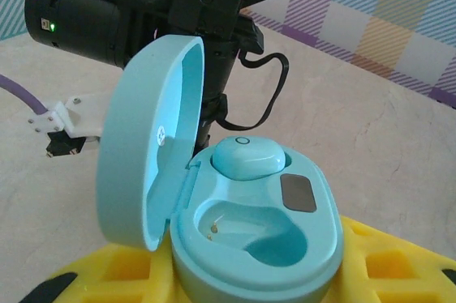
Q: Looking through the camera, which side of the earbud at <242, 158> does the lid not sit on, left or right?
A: right
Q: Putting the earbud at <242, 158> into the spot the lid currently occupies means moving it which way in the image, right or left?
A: left
